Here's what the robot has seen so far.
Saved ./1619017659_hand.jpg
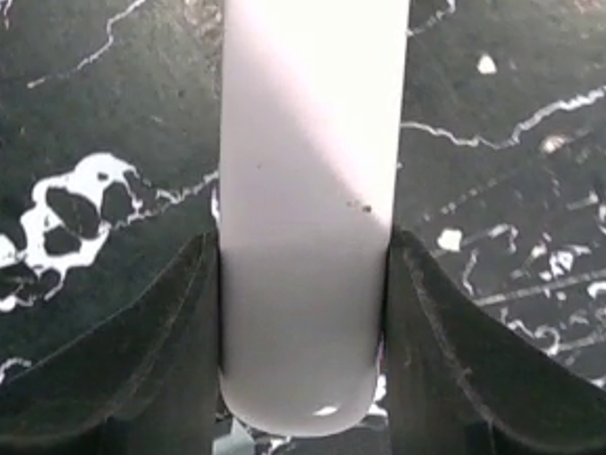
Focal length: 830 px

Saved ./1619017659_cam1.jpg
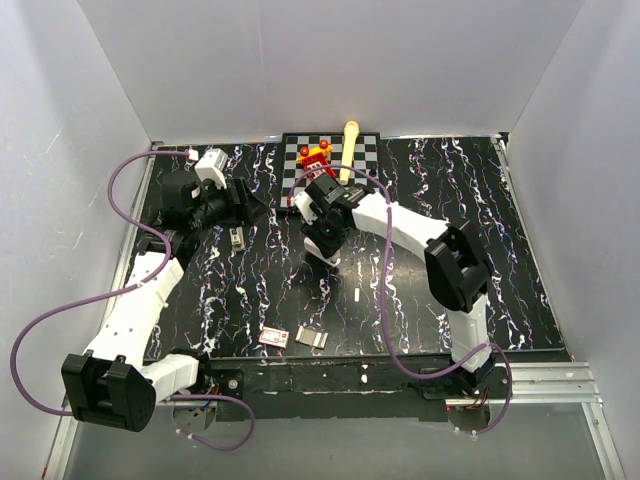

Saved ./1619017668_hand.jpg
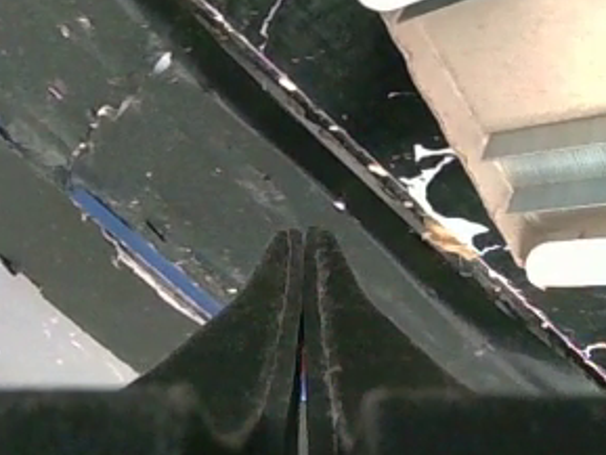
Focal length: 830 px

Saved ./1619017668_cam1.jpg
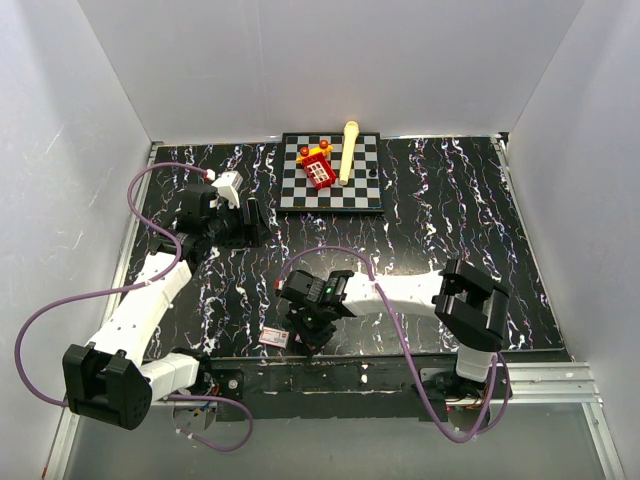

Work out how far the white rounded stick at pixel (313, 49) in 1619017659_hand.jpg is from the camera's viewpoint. About 11.9cm.
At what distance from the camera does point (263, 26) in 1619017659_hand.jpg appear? Roughly 11.8cm.
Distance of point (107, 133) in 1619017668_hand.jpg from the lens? Roughly 19.2cm.
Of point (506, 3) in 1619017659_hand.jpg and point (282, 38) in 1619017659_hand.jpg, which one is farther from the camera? That would be point (506, 3) in 1619017659_hand.jpg.
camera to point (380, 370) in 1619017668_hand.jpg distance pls About 8.6cm.
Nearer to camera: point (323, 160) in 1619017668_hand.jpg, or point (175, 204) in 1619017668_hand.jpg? Closer: point (323, 160) in 1619017668_hand.jpg
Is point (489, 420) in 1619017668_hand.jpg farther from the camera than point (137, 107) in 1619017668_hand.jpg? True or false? False
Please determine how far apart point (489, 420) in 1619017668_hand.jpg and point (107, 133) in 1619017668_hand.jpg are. Around 17.0cm.
